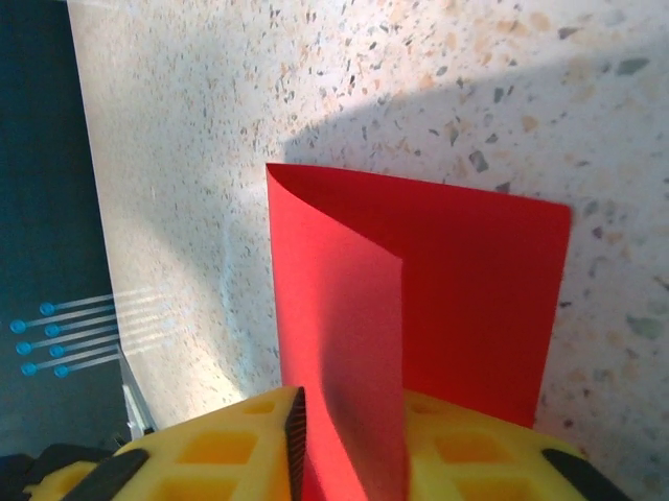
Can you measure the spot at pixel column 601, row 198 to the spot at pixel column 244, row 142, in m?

About 0.13 m apart.

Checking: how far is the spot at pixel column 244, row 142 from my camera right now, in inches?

Around 7 in.

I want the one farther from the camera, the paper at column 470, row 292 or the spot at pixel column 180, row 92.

The spot at pixel column 180, row 92 is farther.

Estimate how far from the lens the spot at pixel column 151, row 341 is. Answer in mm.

426 mm from the camera.

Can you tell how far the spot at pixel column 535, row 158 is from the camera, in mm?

It's about 72 mm away.

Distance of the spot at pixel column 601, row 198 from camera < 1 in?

no

